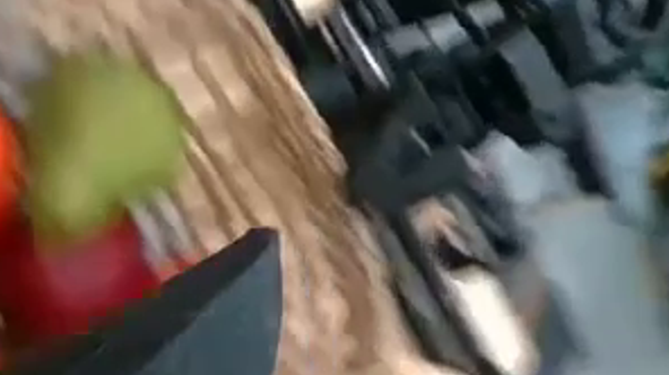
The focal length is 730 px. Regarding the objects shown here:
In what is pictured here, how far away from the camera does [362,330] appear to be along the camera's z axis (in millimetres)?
404

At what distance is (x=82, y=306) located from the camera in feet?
1.232

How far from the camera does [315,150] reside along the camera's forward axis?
38.3 centimetres

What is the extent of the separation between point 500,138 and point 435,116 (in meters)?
0.058

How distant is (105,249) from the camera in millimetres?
382

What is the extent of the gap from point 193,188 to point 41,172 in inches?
4.09

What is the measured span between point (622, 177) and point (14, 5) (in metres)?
0.811

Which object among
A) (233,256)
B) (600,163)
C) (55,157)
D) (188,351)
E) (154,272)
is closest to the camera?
(188,351)

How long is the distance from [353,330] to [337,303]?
1.8 cm

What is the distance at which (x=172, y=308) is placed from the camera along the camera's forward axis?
0.270 feet

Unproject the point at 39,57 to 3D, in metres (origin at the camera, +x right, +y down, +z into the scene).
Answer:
(-0.140, -0.064, 0.372)

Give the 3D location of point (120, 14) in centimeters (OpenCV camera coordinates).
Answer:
(-9.6, -7.9, 34.5)

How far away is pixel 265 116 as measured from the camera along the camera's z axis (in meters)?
0.384

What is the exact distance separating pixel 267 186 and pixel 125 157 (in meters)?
0.084

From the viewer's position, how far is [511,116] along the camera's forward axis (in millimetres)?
430

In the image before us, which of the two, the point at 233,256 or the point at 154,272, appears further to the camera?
the point at 154,272

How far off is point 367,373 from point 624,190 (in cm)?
67.4

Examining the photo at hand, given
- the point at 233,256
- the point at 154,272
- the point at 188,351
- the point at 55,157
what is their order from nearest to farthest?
the point at 188,351 < the point at 233,256 < the point at 55,157 < the point at 154,272

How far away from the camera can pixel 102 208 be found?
367 millimetres

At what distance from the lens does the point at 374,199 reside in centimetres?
37.8

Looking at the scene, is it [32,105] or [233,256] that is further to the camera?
[32,105]

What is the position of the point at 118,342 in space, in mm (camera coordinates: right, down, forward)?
(-20, 15, 74)

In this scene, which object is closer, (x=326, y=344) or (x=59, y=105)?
(x=59, y=105)
